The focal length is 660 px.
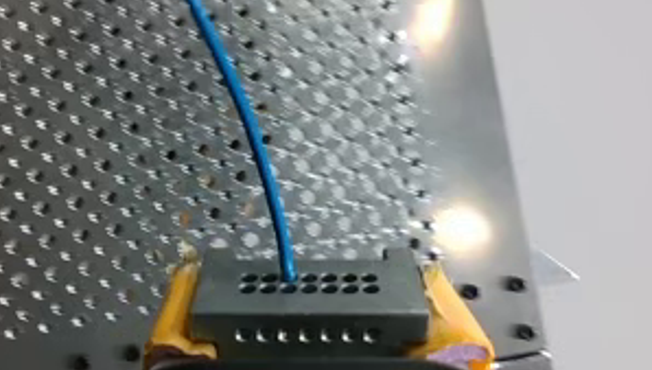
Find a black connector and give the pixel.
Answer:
[311,305]

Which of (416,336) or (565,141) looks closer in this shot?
(416,336)

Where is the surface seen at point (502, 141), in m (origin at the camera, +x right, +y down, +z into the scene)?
(0.111, -0.028, 0.423)

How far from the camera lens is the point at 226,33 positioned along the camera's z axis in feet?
1.335

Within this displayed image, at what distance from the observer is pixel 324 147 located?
1.346 ft

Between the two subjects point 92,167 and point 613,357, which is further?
point 613,357

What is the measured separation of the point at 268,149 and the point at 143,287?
0.113m

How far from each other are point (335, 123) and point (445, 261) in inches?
4.34

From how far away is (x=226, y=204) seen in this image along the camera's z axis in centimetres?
40.2

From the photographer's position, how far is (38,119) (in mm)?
392

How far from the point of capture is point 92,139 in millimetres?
395

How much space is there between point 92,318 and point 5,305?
5.2 cm

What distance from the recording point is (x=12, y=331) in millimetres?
389

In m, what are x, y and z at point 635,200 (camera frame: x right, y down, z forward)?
(0.205, 0.010, 0.448)

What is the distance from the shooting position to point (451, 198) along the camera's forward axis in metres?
0.418

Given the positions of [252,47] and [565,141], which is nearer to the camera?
[252,47]

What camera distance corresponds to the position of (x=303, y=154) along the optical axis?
0.409 meters

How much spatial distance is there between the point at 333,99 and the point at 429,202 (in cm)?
8.8
